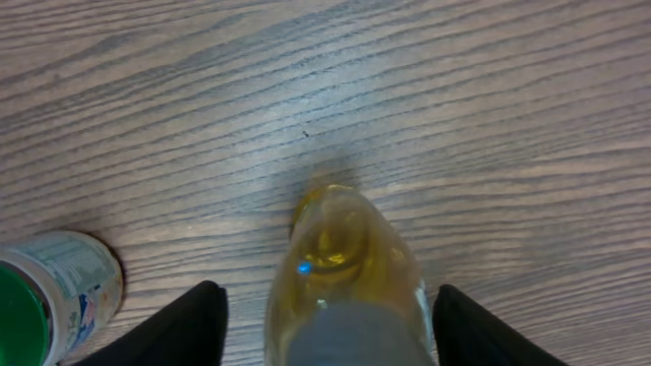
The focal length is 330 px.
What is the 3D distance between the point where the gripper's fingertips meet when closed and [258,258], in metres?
0.122

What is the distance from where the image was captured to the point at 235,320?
21.2cm

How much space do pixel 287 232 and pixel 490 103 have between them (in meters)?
0.152

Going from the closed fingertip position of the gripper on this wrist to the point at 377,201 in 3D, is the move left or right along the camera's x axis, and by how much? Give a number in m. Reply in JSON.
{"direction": "right", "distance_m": 0.033}

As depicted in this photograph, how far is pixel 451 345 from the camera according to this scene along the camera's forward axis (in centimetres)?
8.4

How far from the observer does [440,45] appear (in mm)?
204

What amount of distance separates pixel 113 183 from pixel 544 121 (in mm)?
274

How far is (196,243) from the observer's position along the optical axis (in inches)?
8.17

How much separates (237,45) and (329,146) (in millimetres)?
83

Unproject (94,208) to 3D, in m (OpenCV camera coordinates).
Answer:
(-0.145, 0.016, 0.204)

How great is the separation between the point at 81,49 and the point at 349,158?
17.5cm

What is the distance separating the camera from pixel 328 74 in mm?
203

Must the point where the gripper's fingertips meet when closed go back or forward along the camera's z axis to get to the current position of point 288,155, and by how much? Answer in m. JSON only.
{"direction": "forward", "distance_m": 0.110}

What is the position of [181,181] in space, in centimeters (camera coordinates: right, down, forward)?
(-9.0, -0.1, 20.5)

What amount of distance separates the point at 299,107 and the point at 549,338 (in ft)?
0.736

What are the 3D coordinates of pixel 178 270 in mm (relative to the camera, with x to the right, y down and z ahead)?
(-94, 55, 208)

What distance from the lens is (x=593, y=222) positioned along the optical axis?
21.4 cm

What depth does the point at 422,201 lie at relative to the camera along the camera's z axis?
0.210 metres

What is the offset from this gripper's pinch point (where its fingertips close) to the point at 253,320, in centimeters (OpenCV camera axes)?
(-4.6, 5.4, 11.7)

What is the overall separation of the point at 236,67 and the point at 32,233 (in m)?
0.164

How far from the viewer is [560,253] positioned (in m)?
0.215

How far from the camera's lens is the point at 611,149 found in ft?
0.693
